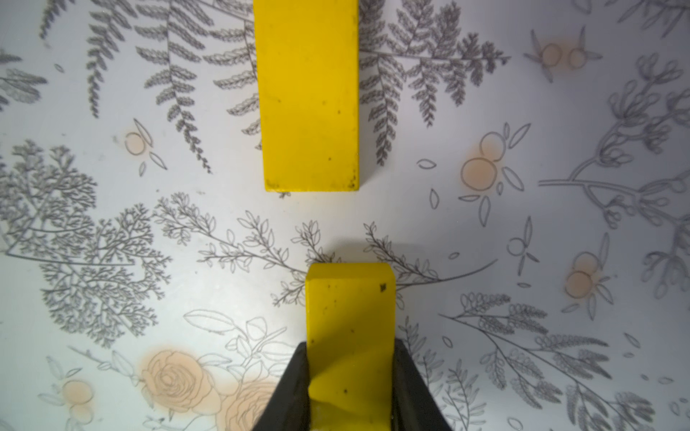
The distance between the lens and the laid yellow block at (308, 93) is 7.3 centimeters.
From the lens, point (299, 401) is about 7.5 centimeters away.
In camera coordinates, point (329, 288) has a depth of 7.9 centimeters.
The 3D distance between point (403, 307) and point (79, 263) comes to 13.2 centimeters.
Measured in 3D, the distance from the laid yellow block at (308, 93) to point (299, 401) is 8.8 centimeters.
